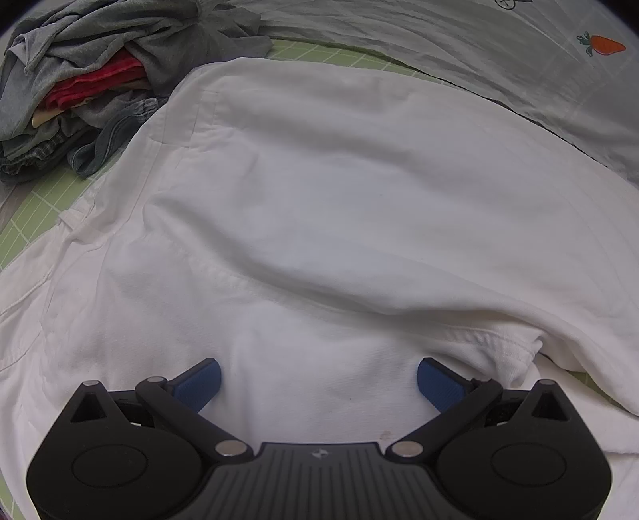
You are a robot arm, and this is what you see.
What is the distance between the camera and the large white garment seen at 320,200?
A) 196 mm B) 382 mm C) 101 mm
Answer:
A) 196 mm
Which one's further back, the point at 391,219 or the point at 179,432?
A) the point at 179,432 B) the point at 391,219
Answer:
B) the point at 391,219
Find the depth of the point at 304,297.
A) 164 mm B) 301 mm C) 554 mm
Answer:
A) 164 mm
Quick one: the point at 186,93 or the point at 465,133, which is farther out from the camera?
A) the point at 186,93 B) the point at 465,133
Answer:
B) the point at 465,133
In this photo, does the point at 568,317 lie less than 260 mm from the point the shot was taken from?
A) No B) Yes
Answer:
B) Yes
